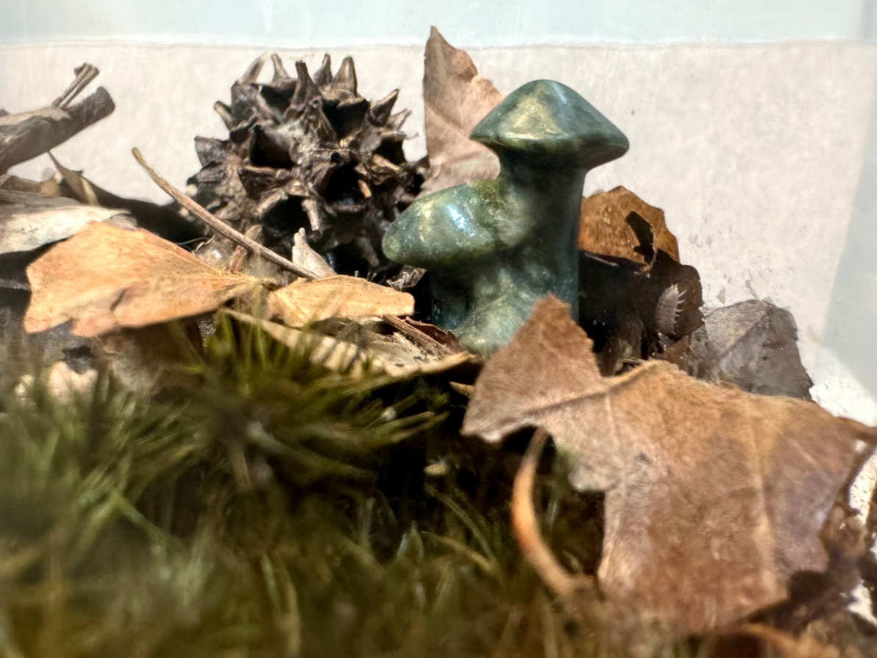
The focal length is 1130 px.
depth at the mushroom cap at 549,129 = 13.2 cm
the green mushroom figurine z distance from camera = 14.2 cm
the dried brown leaf at 674,473 vs the spiky seed pod nearer camera = The dried brown leaf
which farther pixel 346,26 vs the thin stick at 223,225 = Pixel 346,26
camera range to pixel 46,65 = 18.9 cm
pixel 558,257 z-depth = 14.4 cm
the spiky seed pod at 307,165 ↔ the thin stick at 223,225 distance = 2.1 cm
